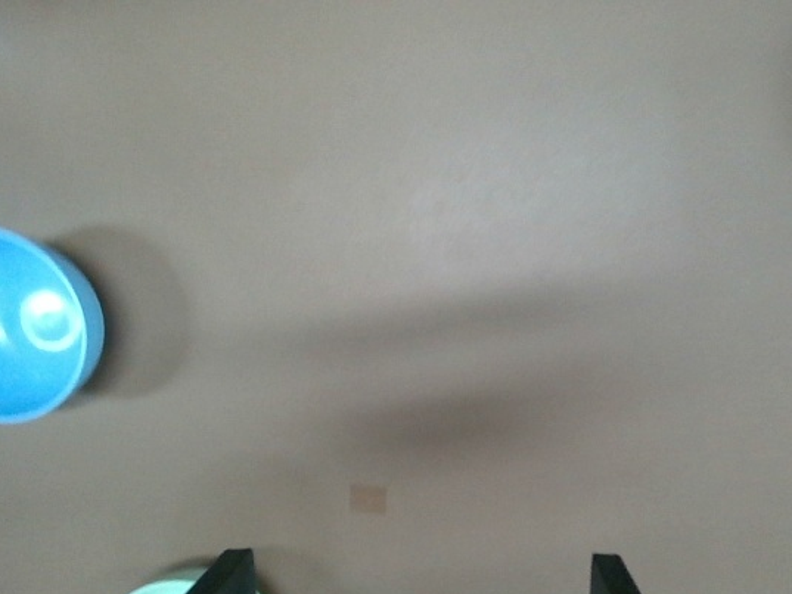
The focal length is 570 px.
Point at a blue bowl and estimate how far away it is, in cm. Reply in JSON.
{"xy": [46, 317], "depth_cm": 43.9}
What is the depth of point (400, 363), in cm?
44.6
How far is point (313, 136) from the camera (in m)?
0.417
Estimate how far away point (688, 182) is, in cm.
41.6
